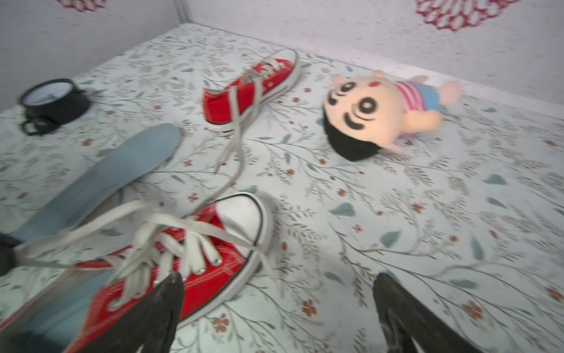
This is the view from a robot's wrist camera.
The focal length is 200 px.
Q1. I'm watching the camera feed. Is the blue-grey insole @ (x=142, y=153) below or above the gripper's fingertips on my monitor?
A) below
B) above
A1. B) above

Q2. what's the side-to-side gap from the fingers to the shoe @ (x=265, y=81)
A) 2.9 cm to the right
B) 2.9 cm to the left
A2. B) 2.9 cm to the left

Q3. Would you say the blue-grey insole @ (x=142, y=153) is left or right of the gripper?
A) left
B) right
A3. A) left

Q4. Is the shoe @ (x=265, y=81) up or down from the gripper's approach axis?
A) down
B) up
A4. B) up

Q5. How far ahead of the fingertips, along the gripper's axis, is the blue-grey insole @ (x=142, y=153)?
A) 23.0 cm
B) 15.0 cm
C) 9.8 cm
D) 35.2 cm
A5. A) 23.0 cm

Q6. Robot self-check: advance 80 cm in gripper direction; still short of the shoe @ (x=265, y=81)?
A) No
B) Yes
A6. A) No

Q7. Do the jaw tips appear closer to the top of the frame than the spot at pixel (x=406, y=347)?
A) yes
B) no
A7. A) yes

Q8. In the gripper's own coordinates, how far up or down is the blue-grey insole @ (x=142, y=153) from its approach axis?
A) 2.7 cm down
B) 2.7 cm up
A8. A) 2.7 cm down

